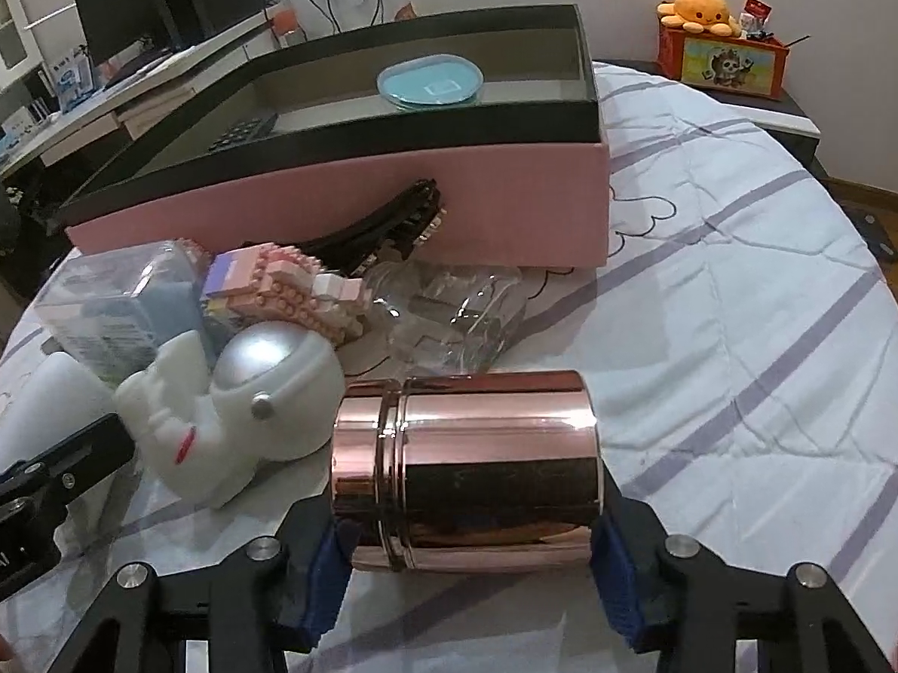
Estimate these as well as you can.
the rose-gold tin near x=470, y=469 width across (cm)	5.4
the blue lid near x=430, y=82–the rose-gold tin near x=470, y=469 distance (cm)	20.5
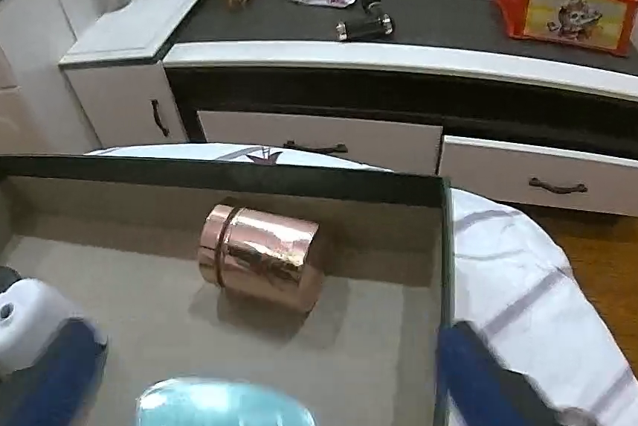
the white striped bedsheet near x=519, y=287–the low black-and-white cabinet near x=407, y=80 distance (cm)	76.8
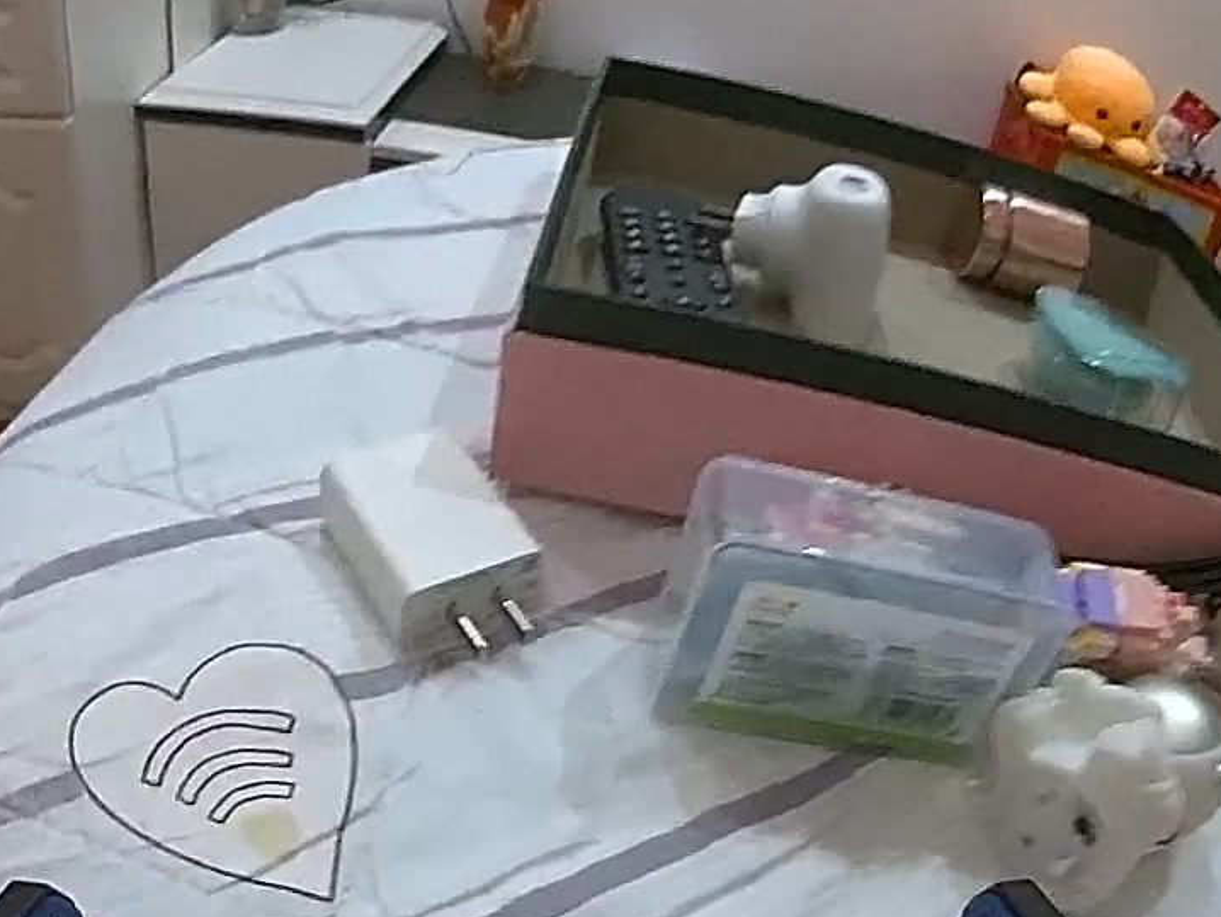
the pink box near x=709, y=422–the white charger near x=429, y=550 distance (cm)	8.0
